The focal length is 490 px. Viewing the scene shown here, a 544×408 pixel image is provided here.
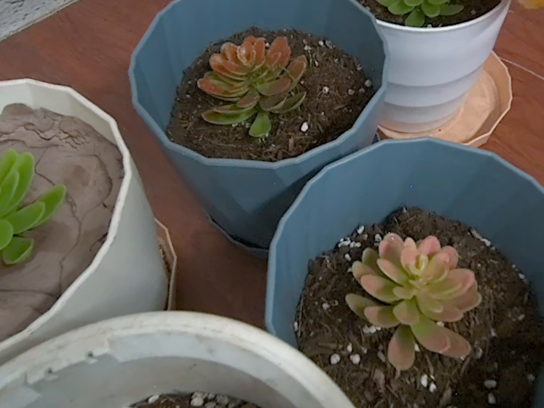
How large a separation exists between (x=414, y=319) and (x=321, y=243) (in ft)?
0.214

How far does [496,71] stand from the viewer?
39.1cm

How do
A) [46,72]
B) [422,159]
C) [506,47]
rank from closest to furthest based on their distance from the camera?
[422,159] → [506,47] → [46,72]

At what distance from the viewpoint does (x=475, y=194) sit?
236 millimetres

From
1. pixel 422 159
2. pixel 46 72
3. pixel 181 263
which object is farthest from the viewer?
pixel 46 72

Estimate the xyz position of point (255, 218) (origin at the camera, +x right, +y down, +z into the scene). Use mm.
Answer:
(-6, 7, 280)

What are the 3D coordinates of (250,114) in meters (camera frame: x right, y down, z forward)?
(-0.010, -0.049, 0.294)

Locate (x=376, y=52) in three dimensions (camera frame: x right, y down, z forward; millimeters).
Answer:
(61, -81, 271)

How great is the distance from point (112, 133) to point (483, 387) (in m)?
0.212

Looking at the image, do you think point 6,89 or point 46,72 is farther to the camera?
point 46,72

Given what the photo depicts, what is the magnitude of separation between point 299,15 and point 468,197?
154 mm

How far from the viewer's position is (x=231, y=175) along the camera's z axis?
0.795ft

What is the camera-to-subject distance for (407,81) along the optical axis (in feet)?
1.010

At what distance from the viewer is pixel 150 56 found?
0.946ft

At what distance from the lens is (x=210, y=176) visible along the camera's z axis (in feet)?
0.810

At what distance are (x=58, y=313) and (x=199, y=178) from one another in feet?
0.265

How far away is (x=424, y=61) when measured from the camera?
0.290 meters

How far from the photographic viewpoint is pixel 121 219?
8.99 inches

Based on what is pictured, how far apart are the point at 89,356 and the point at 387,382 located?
124mm

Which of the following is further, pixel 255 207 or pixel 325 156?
pixel 255 207

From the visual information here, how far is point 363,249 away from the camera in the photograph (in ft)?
0.861

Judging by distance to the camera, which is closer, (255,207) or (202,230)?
(255,207)

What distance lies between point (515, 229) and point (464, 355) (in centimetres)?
6.3
